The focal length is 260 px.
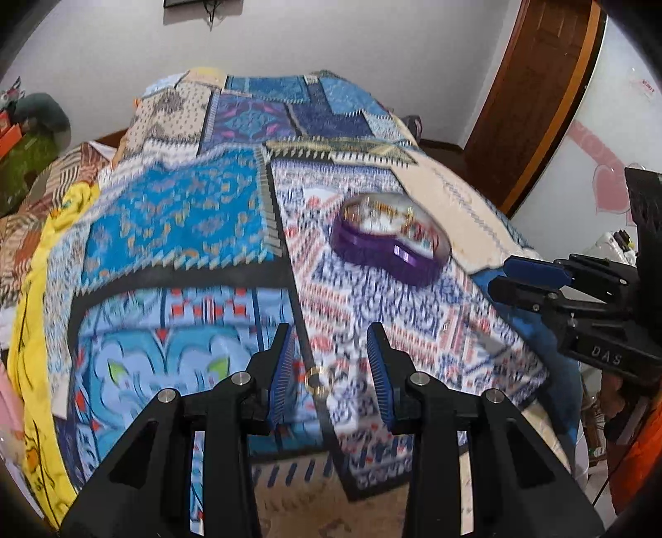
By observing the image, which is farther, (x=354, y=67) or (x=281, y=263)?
(x=354, y=67)

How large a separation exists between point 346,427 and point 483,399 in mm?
95

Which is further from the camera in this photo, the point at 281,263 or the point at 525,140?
the point at 525,140

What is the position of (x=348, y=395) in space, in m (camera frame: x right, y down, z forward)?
(0.010, 0.082, 0.146)

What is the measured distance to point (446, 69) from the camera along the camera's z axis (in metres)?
1.302

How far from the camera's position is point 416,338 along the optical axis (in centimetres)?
17.5

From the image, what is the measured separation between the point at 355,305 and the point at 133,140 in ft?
1.938

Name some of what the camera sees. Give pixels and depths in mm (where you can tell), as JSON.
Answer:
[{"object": "small gold ring", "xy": [318, 378]}, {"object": "patchwork bedspread", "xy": [174, 215], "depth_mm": 213}, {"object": "purple heart-shaped box", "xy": [390, 245], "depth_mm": 191}, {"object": "yellow cloth", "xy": [37, 265]}, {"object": "wooden door", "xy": [533, 91]}]

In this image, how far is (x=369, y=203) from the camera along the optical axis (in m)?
0.229

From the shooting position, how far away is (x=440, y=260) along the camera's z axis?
0.191 metres

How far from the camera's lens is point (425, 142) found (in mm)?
1865

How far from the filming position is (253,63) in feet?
3.309

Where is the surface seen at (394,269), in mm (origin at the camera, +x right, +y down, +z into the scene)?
(51, 2, 202)

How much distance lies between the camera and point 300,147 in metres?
0.325

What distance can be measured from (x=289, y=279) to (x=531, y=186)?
1.311 metres

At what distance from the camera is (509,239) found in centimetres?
31.0

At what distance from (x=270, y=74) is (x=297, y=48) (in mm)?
219
